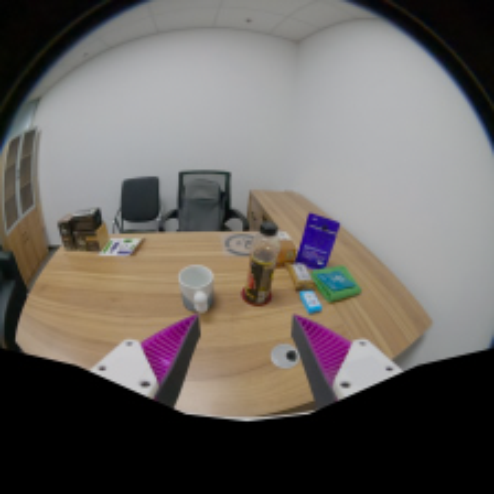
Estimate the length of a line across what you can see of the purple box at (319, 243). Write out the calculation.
Real size ~ 11.5 cm
Opposite edges: (302, 238), (332, 248)
Size in pixels = sqrt((332 - 302)**2 + (248 - 238)**2) = 32 px
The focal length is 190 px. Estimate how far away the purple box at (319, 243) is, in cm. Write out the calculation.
Depth = focal length * real size / size in pixels = 190 * 11.5 / 32 = 68.3 cm
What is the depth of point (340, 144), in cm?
105.7
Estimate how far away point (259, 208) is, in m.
1.334
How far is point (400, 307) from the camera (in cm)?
52.5
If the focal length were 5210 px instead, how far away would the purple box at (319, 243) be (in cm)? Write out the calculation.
Depth = focal length * real size / size in pixels = 5210 * 11.5 / 32 = 1872.3 cm
